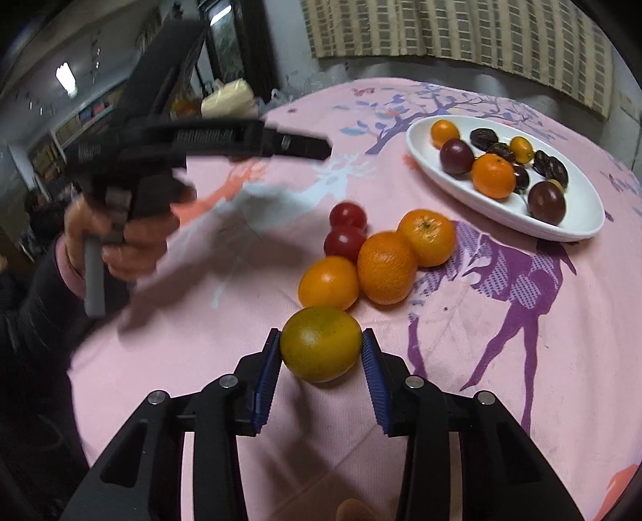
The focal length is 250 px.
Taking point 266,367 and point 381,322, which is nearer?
point 266,367

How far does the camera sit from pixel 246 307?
0.171 metres

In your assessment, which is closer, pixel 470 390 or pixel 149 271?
pixel 470 390

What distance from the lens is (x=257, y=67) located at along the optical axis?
112.4cm

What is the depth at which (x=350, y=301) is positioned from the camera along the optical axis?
0.143 meters

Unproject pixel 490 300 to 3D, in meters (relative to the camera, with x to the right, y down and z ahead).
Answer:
(0.112, 0.018, 0.137)

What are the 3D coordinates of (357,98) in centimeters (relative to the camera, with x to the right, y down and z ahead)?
(7.8, -39.5, 45.3)

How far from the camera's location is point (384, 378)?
0.265 ft

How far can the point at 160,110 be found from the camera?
0.091 metres

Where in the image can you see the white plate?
[578, 230]

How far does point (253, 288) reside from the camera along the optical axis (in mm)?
181

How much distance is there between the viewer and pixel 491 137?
231 mm

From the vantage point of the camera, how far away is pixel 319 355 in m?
0.106

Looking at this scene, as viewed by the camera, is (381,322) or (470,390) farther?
(381,322)

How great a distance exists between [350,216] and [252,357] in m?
0.124

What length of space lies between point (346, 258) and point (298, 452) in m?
0.122

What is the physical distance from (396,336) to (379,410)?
6.9cm

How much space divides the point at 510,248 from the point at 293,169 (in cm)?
25.1

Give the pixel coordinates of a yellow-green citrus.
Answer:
(321, 343)
